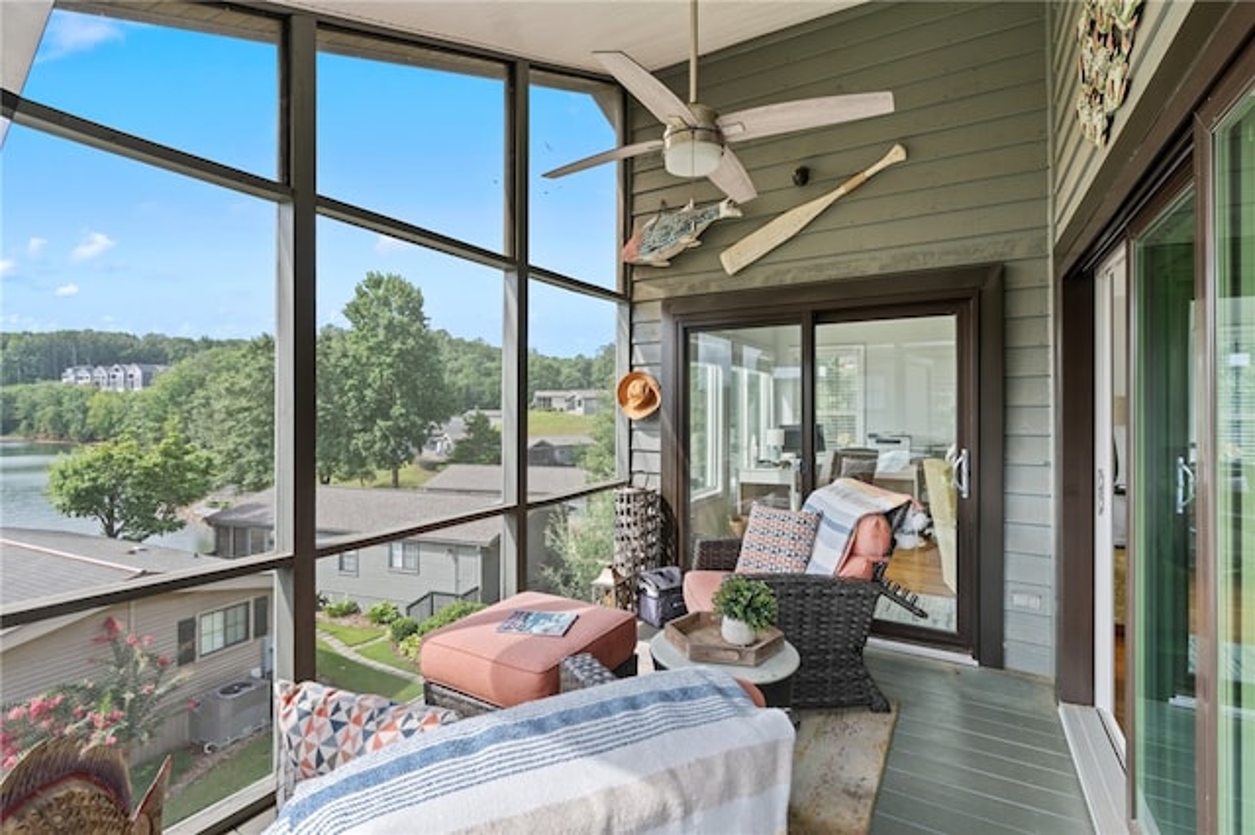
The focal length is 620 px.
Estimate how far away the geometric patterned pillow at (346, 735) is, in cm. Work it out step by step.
Edge pixels: (278, 804), (457, 714)
True span ~ 38.1 cm
Apparent span = sqrt((457 - 278)**2 + (804 - 714)**2) = 200 px
Depth = focal length * true span / apparent span = 620 * 38.1 / 200 = 118.1 cm
